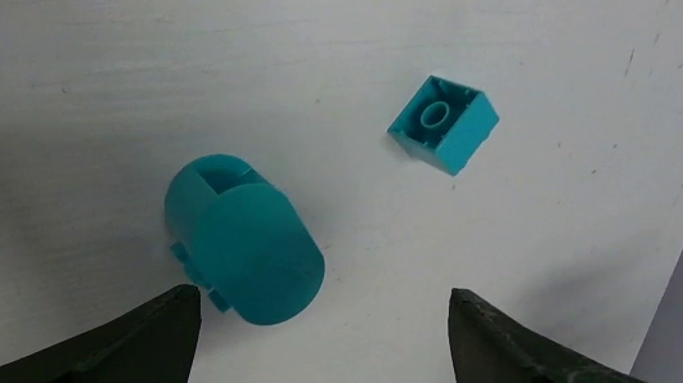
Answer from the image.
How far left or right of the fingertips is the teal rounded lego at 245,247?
left 2.7 cm
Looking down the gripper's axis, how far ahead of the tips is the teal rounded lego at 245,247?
approx. 2.5 cm
